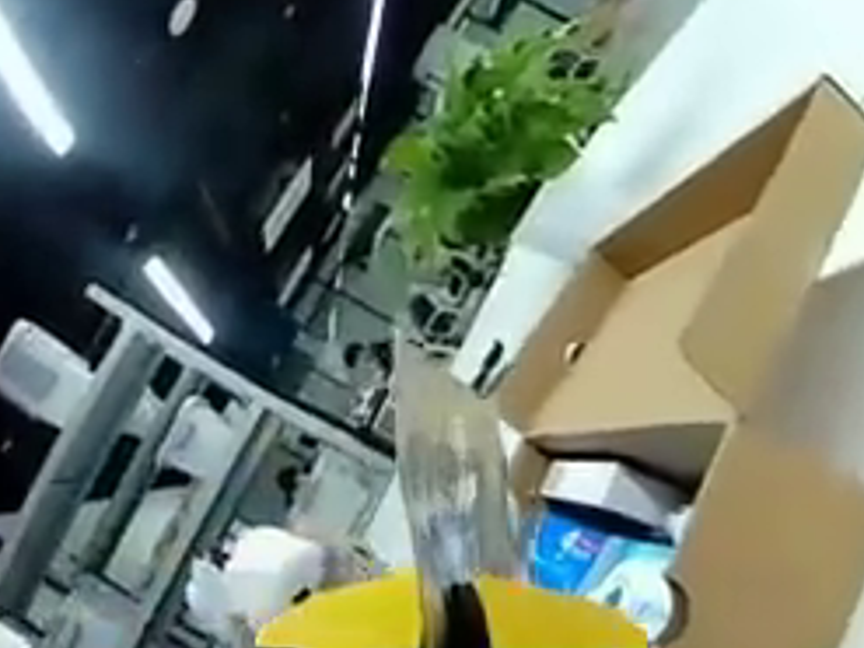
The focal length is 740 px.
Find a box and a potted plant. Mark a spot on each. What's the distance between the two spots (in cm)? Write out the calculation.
Box: pixel (652, 355), depth ≈ 38.7 cm
Potted plant: pixel (526, 99), depth ≈ 86.9 cm
Gap across the image ≈ 23.4 cm
Depth gap = 86.9 - 38.7 = 48.2 cm
Total distance = √(gap across the image² + depth gap²) = √(23.4² + 48.2²) = 53.6 cm
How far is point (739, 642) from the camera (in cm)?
22.6
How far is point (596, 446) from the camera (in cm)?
39.0
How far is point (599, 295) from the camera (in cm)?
51.2
